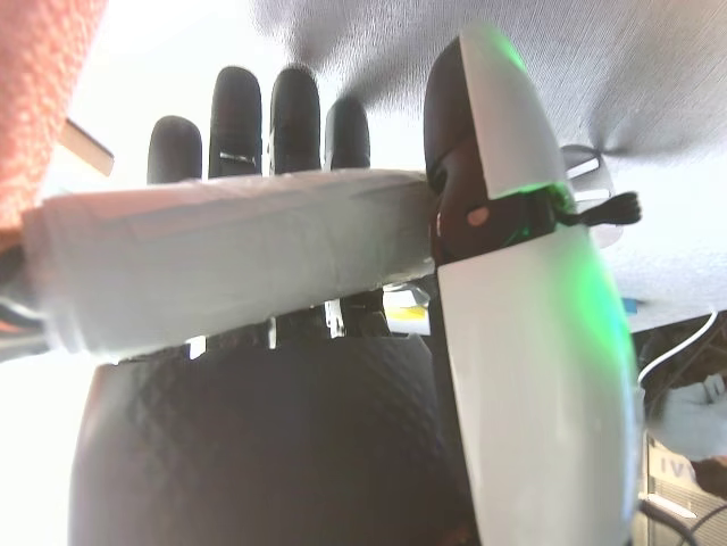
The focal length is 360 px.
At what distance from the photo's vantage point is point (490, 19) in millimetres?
109

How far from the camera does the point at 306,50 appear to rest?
130 mm

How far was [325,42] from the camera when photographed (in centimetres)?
12.5

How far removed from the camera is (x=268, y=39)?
126 mm

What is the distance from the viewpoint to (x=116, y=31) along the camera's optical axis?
0.127 metres

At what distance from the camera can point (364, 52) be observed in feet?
0.418

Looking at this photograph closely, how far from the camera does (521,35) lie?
4.46 inches

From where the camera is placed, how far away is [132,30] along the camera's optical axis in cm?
12.6

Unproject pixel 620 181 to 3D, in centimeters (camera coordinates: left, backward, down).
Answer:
(-13.4, -18.4, -5.9)

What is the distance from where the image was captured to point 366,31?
0.119 metres
